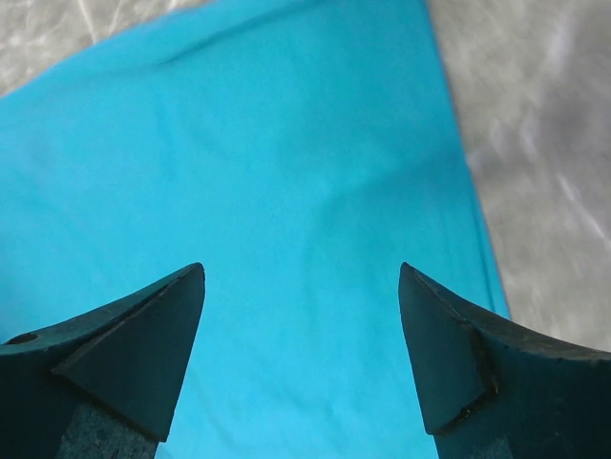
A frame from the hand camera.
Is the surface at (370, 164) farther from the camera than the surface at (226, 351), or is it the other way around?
The surface at (226, 351)
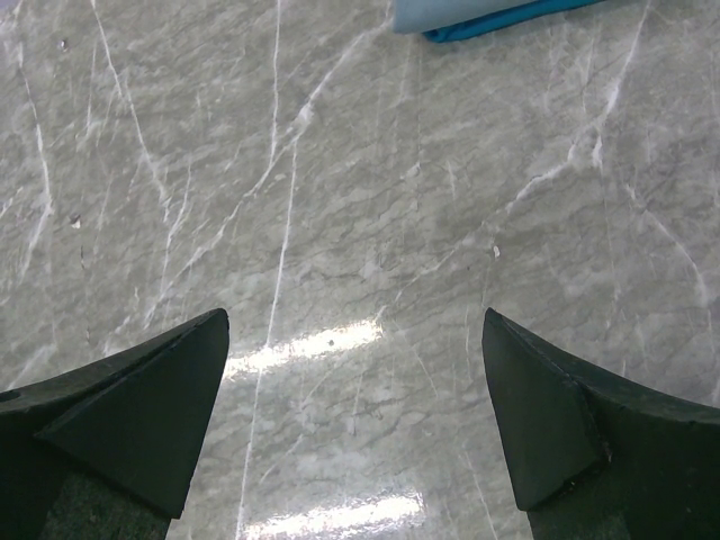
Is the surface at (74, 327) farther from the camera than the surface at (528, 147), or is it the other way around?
The surface at (74, 327)
